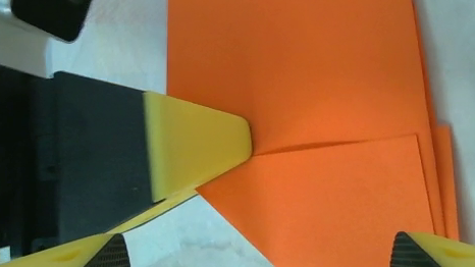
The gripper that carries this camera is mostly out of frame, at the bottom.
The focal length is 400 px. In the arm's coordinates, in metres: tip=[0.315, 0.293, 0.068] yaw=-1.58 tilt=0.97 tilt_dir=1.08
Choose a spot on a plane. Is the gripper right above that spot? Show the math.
Plane: pixel (288, 52)
Going straight down, the gripper lands at: (385, 210)
Offset right in the image ≈ -0.038 m
Offset up in the image ≈ 0.051 m
Image right, in the arm's axes = (cos(yaw), sin(yaw)) = (cos(-1.58), sin(-1.58)) = (-0.009, -1.000)
Image up, in the arm's axes = (-sin(yaw), cos(yaw)) = (1.000, -0.009)
Move = offset right · image right + offset up · image up = -0.038 · (-0.009, -1.000) + 0.051 · (1.000, -0.009) = (0.051, 0.038) m
Goal = tip + move = (0.315, 0.293) + (0.051, 0.038) = (0.366, 0.331) m
Distance to move = √(0.051² + 0.038²) = 0.064 m
Lined up (within 0.02 m)? 0.064 ≥ 0.02, so no
